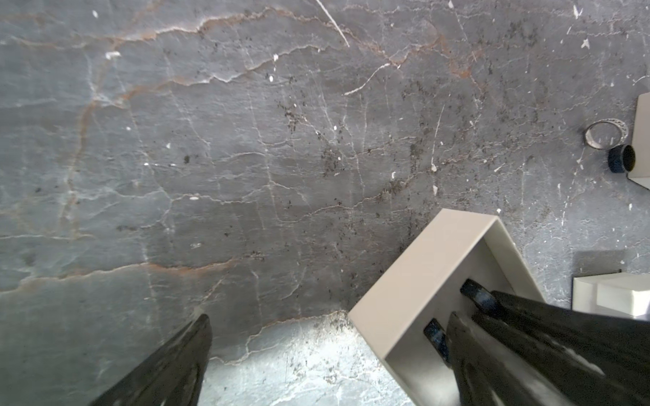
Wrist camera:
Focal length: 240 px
depth of the floor at (247, 156)
Use millimetres. Roughly is fine. Tell me briefly. Depth: 111 mm.
Next: pixel (279, 93) or pixel (442, 93), which is closer to the camera? Tell me briefly. Pixel (279, 93) is in front.
Pixel (573, 104) — depth (millimetres)? Roughly is fine. Tell me briefly. I'd estimate 182 mm.
Tell me the distance from the viewpoint to pixel (323, 74). Use millimetres. Roughly is fine. Tell me briefly. Depth: 120 mm.
How far into the scene is pixel (104, 152), counting from the camera (millimetres)? Roughly is fine. Tell me briefly. Close to 95 mm.
what is distance of pixel (377, 243) to the camera
Use millimetres. Roughly is fine. Tell me briefly. That's 133 mm.
Give me the range from the camera to pixel (382, 170). Use millimetres. Roughly is fine. Tell me briefly. It's 132 mm away.
